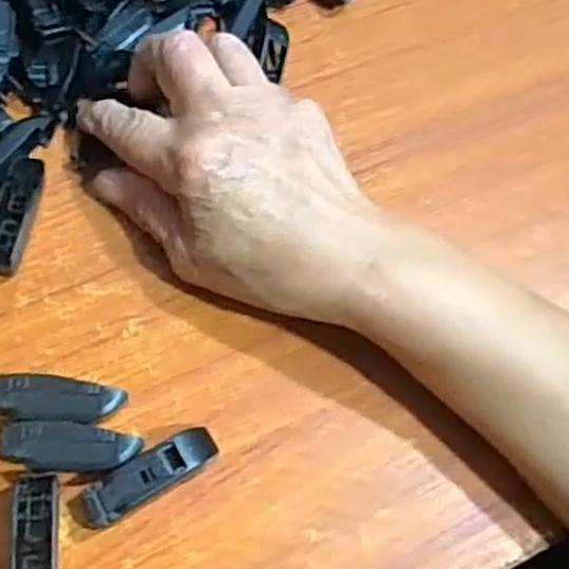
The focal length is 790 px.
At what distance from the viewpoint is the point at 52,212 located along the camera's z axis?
0.36 m

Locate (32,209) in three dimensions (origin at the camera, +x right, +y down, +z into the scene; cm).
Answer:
(-11.3, -3.3, 34.4)

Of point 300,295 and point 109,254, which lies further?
point 109,254

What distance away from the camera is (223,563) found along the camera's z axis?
317 mm

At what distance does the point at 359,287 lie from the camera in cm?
31.6

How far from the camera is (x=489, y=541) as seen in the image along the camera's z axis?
335 mm

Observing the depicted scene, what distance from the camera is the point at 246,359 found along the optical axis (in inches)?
13.68

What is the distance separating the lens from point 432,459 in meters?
0.35

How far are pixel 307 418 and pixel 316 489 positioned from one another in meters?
0.03

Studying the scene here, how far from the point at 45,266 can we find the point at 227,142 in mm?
104

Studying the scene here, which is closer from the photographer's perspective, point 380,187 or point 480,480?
point 480,480

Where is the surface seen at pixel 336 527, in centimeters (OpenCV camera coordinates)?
(2.0, 9.6, 33.0)

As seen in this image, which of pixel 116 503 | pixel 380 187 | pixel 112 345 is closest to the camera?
pixel 116 503

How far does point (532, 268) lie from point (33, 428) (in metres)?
0.24

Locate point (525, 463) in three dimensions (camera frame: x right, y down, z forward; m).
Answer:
(0.092, 0.068, 0.325)

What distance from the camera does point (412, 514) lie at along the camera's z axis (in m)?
0.34

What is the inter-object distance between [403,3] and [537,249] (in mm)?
158

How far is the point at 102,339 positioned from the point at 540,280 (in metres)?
0.20

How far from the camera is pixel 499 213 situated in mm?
397

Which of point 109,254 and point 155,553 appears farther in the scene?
point 109,254

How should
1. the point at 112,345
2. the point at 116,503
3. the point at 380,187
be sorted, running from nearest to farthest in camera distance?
the point at 116,503 → the point at 112,345 → the point at 380,187

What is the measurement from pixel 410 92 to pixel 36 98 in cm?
19.4

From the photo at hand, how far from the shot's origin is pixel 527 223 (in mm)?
397
